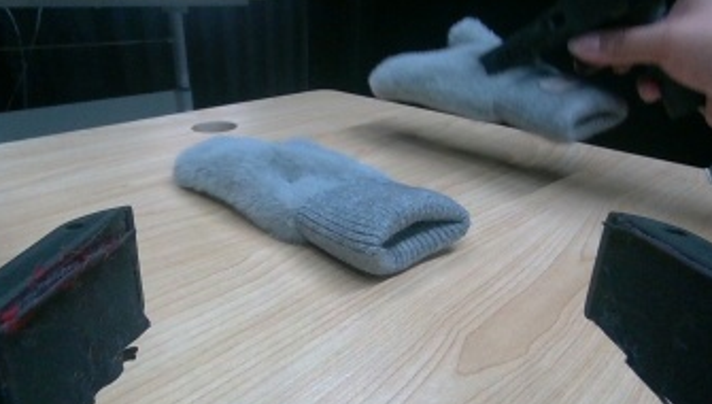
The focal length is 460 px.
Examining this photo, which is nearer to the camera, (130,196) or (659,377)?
(659,377)

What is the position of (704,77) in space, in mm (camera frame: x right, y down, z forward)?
(209, -75, 294)

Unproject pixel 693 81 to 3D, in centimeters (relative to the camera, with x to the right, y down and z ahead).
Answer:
(20.8, -7.4, 30.1)

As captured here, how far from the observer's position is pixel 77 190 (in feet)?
1.094

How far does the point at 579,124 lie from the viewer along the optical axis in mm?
349

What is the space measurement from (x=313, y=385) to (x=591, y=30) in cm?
29.8

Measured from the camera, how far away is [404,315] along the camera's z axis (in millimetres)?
216

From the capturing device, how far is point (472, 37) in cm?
41.4

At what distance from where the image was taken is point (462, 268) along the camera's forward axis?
0.844 feet

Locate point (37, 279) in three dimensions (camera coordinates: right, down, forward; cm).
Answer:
(-4.4, 1.1, 6.0)

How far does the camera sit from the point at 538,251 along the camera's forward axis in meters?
0.278

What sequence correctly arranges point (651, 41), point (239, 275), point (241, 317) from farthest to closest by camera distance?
point (651, 41) → point (239, 275) → point (241, 317)

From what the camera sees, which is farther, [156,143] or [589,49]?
[156,143]

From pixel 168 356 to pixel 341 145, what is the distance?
307mm

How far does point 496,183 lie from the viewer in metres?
0.376

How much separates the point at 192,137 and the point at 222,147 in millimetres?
163

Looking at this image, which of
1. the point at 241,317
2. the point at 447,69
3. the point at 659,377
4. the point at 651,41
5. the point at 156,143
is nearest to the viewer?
the point at 659,377

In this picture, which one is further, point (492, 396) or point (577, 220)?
point (577, 220)

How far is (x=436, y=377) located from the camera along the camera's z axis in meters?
0.181

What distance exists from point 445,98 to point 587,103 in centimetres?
10.9

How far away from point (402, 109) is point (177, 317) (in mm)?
461

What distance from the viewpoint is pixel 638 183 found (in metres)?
0.385

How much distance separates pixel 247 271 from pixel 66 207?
0.160m
